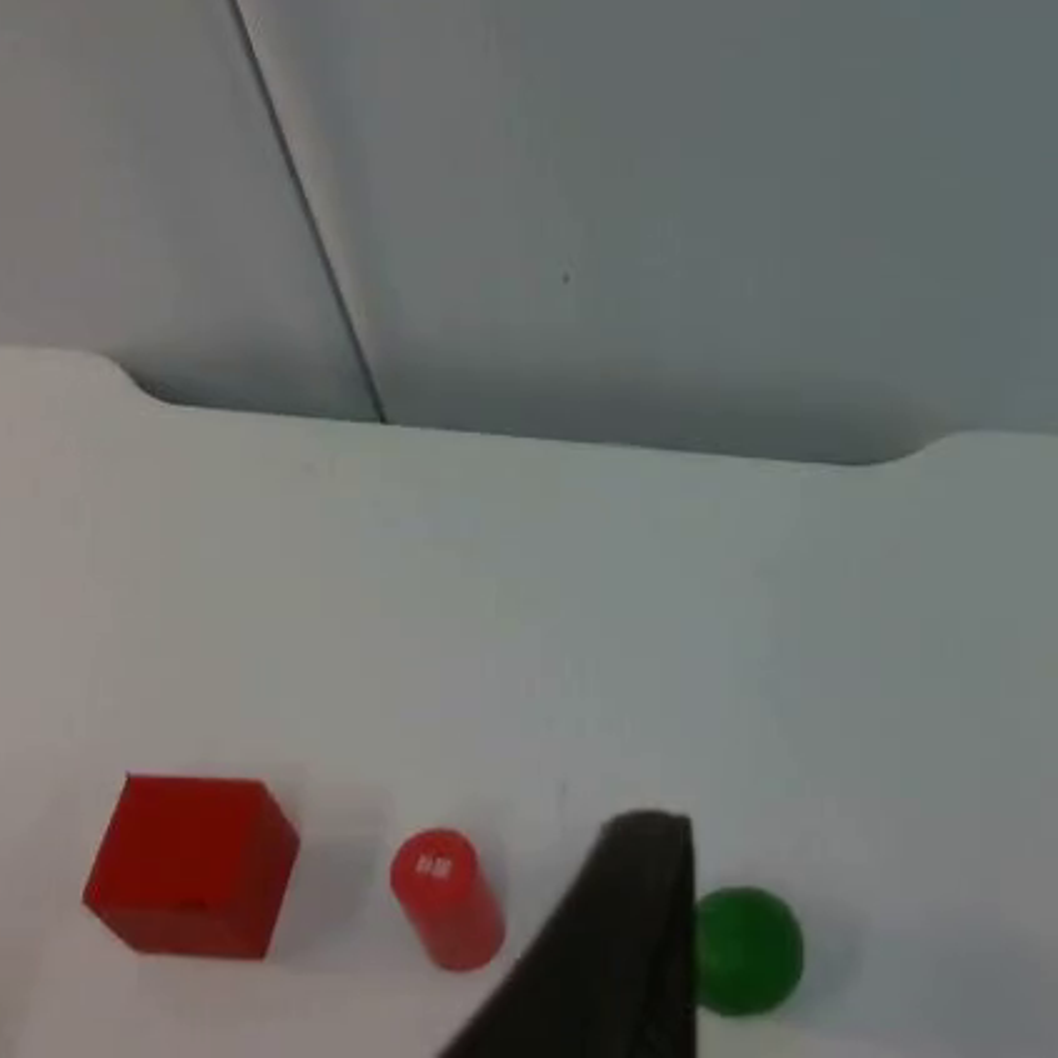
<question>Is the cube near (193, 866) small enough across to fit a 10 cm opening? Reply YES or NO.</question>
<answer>YES</answer>
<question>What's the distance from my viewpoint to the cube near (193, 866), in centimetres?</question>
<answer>52.5 cm</answer>
